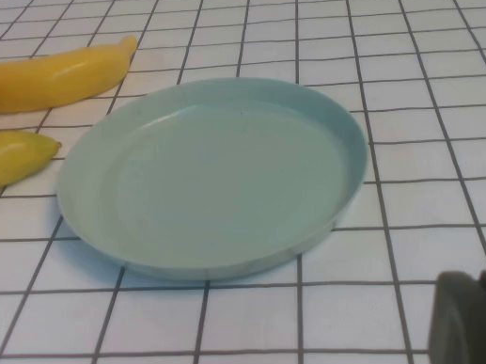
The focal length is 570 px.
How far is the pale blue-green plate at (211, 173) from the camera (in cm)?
34.9
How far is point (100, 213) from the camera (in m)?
0.353
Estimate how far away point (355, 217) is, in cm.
33.3
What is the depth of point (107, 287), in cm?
31.0
